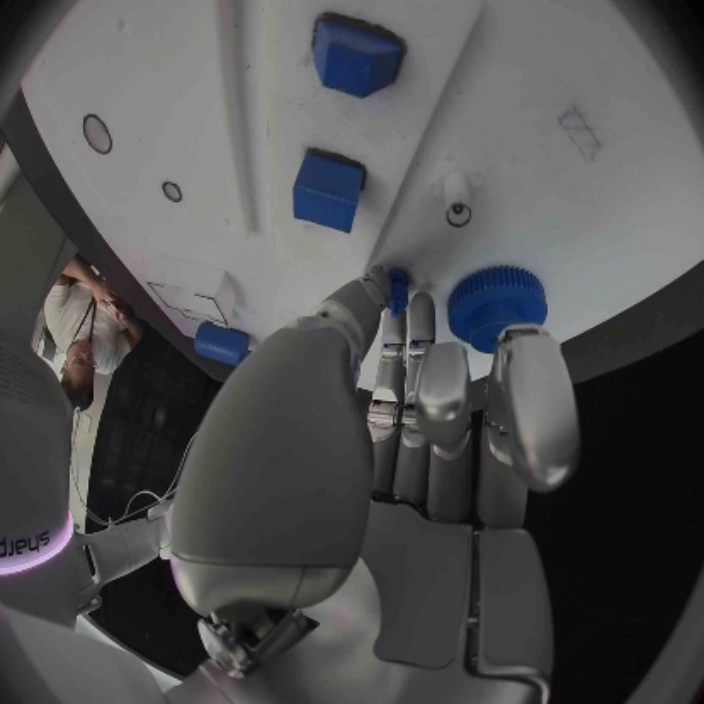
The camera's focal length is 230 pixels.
Which lies at the greater depth: the small blue peg located at (398, 286) or point (184, 407)?
=> point (184, 407)
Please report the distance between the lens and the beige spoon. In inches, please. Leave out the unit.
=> No beige spoon in view
Could you figure out which of the blue gear and point (436, 145) is farther away?
=> blue gear
